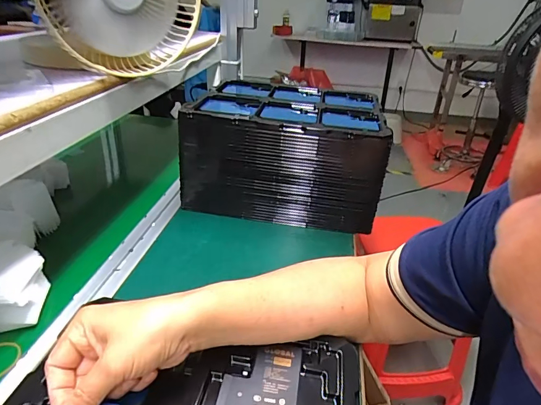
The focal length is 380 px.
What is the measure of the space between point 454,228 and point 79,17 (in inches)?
18.56

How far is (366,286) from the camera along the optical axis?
0.394 m

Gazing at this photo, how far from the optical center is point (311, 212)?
617 millimetres

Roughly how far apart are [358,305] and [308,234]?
9.54 inches

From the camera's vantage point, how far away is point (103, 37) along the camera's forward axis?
49.2 cm

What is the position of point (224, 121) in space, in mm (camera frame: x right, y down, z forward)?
(-68, -120, 571)

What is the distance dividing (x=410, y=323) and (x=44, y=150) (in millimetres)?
394

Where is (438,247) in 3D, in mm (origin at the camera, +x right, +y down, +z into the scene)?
(142, 38, 320)

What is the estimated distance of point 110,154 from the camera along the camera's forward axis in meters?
1.054

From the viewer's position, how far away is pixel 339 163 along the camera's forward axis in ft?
1.882

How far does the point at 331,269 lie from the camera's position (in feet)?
1.332

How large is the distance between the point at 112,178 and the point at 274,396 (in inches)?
37.73

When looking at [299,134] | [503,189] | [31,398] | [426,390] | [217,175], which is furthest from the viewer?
[426,390]

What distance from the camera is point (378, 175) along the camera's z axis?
573 mm

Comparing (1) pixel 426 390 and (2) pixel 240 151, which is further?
(1) pixel 426 390

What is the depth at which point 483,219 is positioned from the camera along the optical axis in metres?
0.286

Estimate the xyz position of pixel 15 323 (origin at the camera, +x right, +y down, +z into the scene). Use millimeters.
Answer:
(-269, 128, 415)

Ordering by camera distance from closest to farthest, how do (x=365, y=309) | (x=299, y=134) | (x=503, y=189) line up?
(x=503, y=189) → (x=365, y=309) → (x=299, y=134)

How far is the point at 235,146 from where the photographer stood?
1.903 feet

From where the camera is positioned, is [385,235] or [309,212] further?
[385,235]

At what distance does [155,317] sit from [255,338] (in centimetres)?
9.7

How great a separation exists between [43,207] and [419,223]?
0.977 m

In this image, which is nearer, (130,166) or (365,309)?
(365,309)
